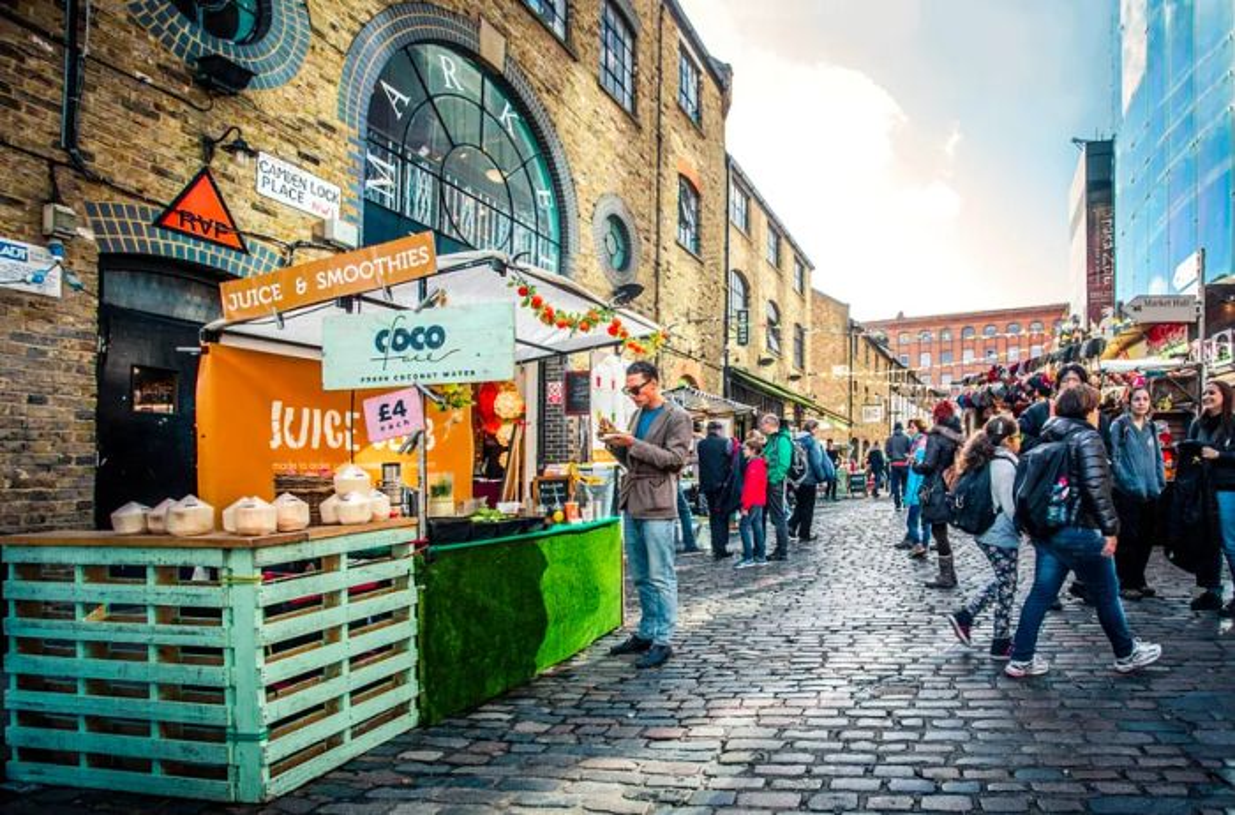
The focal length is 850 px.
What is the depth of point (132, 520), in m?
3.69
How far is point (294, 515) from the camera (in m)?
3.67
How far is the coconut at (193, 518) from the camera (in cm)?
358.4
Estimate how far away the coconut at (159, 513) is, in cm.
367.6
